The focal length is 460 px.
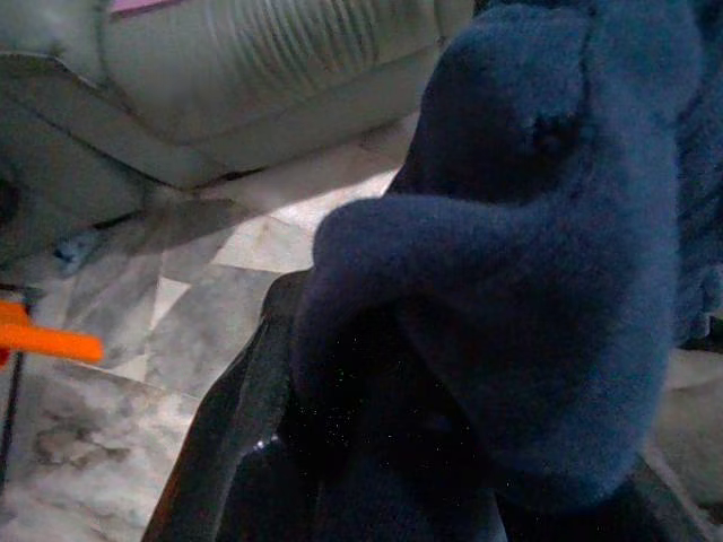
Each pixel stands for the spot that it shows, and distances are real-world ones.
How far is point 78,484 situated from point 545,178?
1204mm

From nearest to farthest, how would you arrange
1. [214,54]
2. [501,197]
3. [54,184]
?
1. [501,197]
2. [214,54]
3. [54,184]

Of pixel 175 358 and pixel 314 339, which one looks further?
pixel 175 358

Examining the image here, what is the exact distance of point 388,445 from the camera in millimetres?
63

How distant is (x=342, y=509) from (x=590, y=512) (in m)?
0.031

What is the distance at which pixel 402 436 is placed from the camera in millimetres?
62

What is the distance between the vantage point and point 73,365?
108.9cm

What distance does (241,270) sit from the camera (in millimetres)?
1005

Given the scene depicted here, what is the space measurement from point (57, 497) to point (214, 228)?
66.1cm

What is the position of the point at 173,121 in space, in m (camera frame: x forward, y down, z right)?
(0.817, -0.265, -0.341)

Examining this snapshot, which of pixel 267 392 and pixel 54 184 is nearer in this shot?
pixel 267 392

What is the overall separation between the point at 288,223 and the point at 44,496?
2.585 feet

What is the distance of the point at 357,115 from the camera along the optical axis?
90.8 cm

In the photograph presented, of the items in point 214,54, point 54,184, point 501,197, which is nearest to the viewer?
point 501,197

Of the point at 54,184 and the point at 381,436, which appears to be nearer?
the point at 381,436

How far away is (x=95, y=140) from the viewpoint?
0.882m

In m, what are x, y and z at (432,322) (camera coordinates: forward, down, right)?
(0.059, 0.007, 0.008)

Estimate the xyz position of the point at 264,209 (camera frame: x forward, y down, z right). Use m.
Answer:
(1.039, -0.137, -0.227)

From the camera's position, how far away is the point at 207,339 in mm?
978

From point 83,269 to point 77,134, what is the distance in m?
0.436

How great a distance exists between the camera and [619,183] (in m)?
0.053

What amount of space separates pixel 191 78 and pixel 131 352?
0.628 m

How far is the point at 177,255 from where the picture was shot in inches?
42.53
